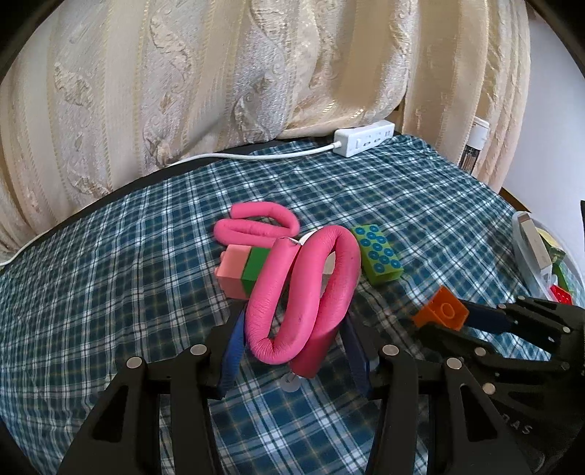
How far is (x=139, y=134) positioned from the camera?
0.27 meters

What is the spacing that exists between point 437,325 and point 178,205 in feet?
0.99

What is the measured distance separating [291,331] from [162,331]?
0.12 metres

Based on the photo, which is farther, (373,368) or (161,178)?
(161,178)

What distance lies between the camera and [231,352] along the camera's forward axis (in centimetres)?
8.1

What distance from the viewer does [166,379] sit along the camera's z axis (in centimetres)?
6.1

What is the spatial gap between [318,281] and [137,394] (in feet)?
0.29

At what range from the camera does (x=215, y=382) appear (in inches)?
2.46

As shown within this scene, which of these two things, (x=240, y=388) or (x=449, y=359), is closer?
(x=449, y=359)

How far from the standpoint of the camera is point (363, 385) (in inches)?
2.71

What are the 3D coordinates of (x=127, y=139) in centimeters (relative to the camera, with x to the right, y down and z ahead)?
(-26.8, -17.6, 25.9)

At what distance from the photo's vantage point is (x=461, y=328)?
5.42 inches

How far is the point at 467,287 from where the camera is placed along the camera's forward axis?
17.6 cm

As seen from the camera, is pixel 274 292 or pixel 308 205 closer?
pixel 274 292

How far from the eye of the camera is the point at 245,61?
0.22 m

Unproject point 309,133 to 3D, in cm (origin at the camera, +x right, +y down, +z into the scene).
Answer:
(2.8, -20.4, 36.7)

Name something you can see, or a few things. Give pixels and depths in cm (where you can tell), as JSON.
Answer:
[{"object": "clear plastic bin", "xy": [523, 258]}, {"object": "bent pink foam roller", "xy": [304, 289], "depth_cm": 9.9}]

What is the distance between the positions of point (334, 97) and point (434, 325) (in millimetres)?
416
